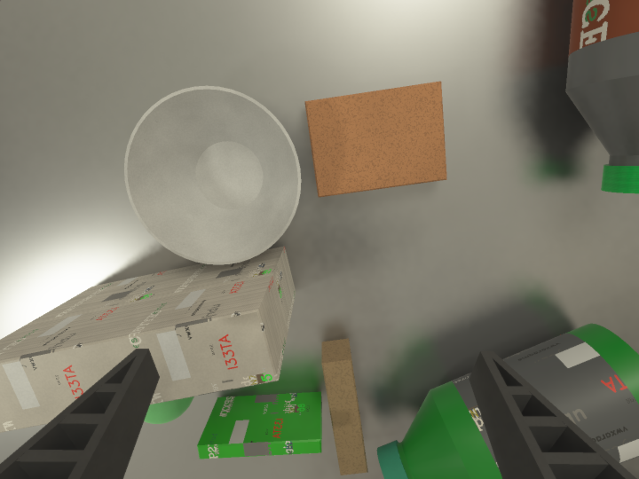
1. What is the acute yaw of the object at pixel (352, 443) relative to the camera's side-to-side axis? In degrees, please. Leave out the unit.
81
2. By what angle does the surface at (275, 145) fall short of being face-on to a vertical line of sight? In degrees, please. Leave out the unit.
56
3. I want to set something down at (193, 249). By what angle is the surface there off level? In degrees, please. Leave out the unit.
58
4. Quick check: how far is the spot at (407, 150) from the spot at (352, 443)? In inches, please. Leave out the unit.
7.2
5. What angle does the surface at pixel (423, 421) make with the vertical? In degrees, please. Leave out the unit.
1
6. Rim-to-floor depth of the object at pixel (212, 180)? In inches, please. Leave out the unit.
1.3
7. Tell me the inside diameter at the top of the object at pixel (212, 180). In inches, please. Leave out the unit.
3.4
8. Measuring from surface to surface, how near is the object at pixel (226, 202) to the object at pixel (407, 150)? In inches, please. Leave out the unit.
0.7
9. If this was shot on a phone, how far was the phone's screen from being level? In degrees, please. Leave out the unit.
13
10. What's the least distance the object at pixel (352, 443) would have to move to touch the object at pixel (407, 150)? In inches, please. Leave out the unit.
3.8
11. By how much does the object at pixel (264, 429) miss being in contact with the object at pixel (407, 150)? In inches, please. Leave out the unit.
5.4
